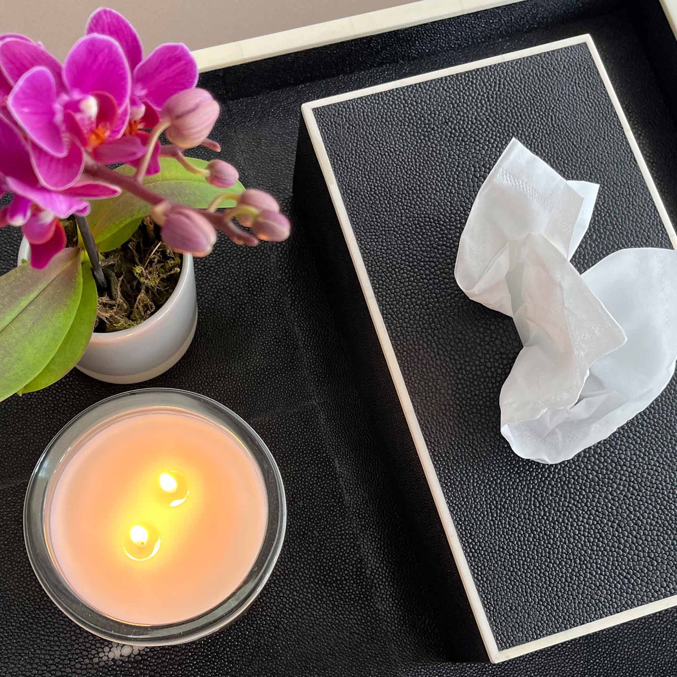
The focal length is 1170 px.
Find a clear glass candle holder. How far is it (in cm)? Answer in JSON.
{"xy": [72, 447], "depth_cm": 50.3}
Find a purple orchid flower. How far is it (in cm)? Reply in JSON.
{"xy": [148, 70], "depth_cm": 39.0}
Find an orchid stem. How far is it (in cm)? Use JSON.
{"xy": [157, 199], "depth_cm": 37.7}
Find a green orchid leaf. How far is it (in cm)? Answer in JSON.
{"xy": [160, 185], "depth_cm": 47.1}
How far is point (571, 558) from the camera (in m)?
0.51
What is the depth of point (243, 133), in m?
0.62
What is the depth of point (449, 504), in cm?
50.9
